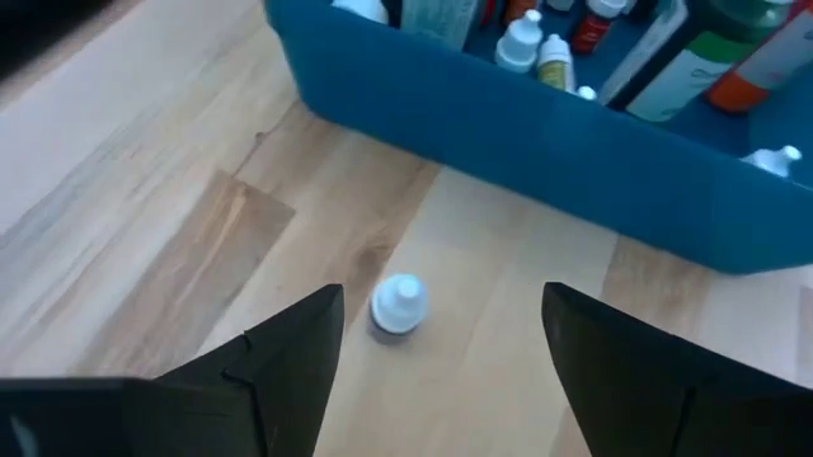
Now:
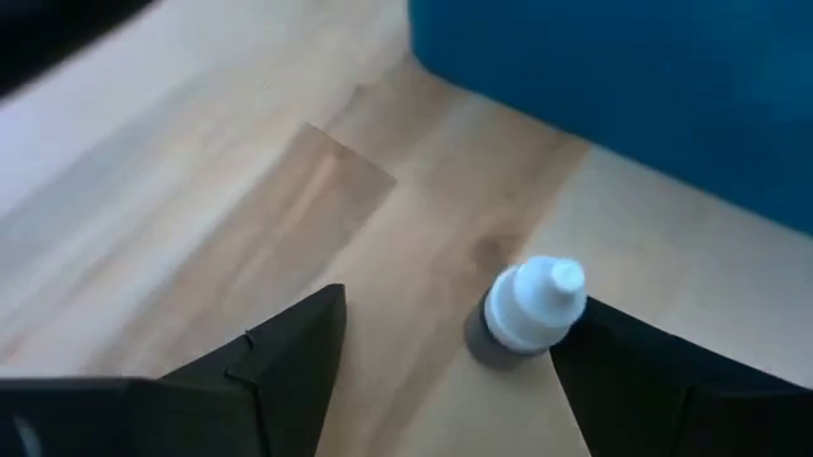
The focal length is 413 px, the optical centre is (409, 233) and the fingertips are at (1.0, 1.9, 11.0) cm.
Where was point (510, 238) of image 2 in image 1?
[382, 247]
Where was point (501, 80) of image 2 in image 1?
[369, 123]
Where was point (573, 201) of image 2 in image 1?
[430, 212]
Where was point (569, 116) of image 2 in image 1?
[422, 148]
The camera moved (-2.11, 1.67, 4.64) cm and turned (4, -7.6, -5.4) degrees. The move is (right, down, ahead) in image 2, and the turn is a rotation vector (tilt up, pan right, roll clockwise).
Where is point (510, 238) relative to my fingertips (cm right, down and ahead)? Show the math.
In image 1: (382, 247)
Lens distortion: small
Without the rotation = (382, 247) rotated by (-4, 7.6, 5.4) degrees = (434, 276)
Shift in x = 434 - 510 = -76 px
Pixels from centre = 434 - 409 = 25 px
Depth = (focal length × move right - pixels from centre × move ahead) / shift = (413 × (-2.11) - 25 × 4.64) / (-76) = (-871.43 - 116) / (-76) = -987.43 / (-76) = 13.0 cm
Right of the camera = (x - centre x) × depth / focal length = (510 - 409) × 13.0 / 413 = 3.2 cm
Down from the camera = (y - centre y) × depth / focal length = (238 - 233) × 13.0 / 413 = 0.2 cm
From the fingertips = (right, down, depth) - fingertips = (3.2, 0.2, 13.0) - (1.0, 1.9, 11.0) = (2.2, -1.7, 2.0) cm
Would the fingertips close on that exact spot? no
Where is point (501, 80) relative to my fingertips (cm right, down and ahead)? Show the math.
In image 1: (369, 123)
Lens distortion: small
Without the rotation = (369, 123) rotated by (-4, 7.6, 5.4) degrees = (433, 153)
Shift in y = 153 - 80 = 73 px
Pixels from centre = 153 - 233 = -80 px
Depth = (focal length × move down - pixels from centre × move ahead) / shift = (413 × 1.67 - (-80) × 4.64) / 73 = (689.71 - (-371.2)) / 73 = 1060.91 / 73 = 14.5 cm
Right of the camera = (x - centre x) × depth / focal length = (501 - 409) × 14.5 / 413 = 3.2 cm
Down from the camera = (y - centre y) × depth / focal length = (80 - 233) × 14.5 / 413 = -5.4 cm
From the fingertips = (right, down, depth) - fingertips = (3.2, -5.4, 14.5) - (1.0, 1.9, 11.0) = (2.2, -7.3, 3.5) cm
Would the fingertips close on that exact spot? no
